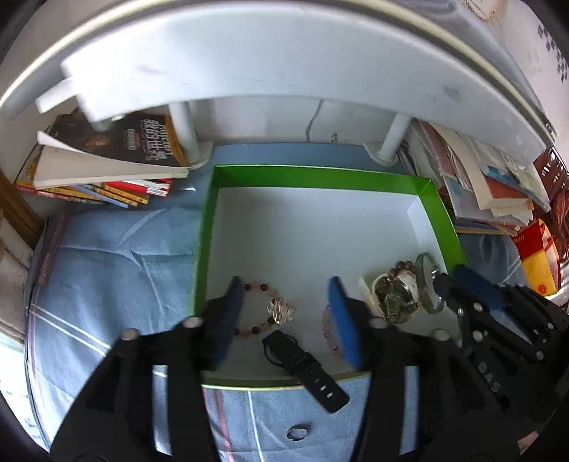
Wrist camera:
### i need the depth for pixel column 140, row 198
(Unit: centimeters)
24.7cm.

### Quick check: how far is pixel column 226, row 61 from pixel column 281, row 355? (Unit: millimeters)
169mm.

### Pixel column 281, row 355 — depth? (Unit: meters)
0.141m.

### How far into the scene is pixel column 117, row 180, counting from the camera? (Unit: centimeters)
19.8cm.

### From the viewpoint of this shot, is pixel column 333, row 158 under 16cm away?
No.

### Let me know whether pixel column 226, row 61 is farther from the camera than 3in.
No.

